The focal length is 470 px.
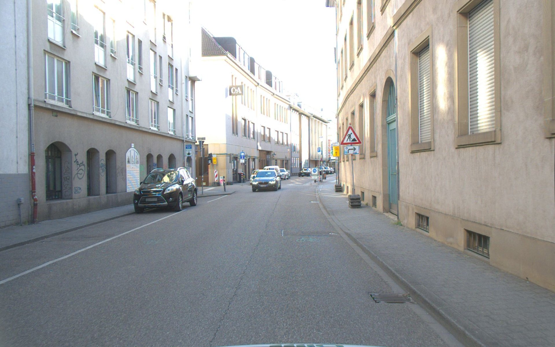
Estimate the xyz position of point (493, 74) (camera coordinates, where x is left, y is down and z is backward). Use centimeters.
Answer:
(-322, -139, -710)

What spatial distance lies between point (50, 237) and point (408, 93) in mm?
9677

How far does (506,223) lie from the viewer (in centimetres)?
661

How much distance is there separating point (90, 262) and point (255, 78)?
186ft

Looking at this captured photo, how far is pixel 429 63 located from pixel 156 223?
908 centimetres

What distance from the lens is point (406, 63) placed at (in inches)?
447

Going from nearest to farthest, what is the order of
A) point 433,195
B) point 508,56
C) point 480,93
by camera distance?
point 508,56 → point 480,93 → point 433,195

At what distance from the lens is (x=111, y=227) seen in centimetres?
1372

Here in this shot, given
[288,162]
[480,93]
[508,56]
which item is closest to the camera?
[508,56]

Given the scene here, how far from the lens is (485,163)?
7.21 meters

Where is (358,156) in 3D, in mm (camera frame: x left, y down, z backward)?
(-3458, -592, -21040)

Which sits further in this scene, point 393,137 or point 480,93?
point 393,137

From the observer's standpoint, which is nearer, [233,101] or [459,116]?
[459,116]

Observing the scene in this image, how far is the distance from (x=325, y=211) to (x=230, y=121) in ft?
106

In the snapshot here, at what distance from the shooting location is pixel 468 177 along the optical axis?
25.8 feet

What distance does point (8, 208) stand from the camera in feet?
41.6

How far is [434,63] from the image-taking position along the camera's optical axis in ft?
30.6

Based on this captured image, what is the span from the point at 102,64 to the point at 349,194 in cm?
1386

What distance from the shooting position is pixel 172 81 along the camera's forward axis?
2978 centimetres

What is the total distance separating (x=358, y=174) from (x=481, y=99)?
13603mm

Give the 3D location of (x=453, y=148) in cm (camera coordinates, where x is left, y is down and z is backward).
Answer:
(-313, -39, -851)

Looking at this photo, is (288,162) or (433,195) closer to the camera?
(433,195)

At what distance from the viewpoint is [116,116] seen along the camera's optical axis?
2034 cm
